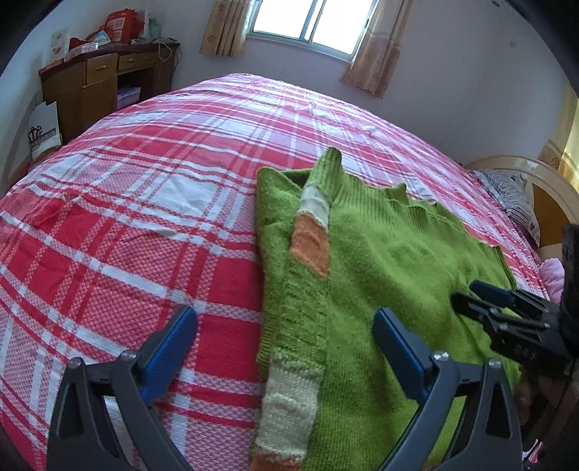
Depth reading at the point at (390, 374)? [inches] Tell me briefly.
3.9 inches from the camera.
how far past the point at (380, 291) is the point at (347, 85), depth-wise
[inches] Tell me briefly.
The point at (347, 85) is 54.3 inches farther back.
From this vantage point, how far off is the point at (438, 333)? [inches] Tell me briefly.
The depth is 4.8 inches.
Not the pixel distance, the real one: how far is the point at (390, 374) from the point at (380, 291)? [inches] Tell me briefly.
Close to 2.1 inches.
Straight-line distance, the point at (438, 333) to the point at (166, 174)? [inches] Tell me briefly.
Roughly 10.1 inches in a straight line.
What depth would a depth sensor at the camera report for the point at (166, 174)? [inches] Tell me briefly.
About 6.7 inches from the camera.
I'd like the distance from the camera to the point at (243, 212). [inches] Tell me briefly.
Around 6.6 inches.
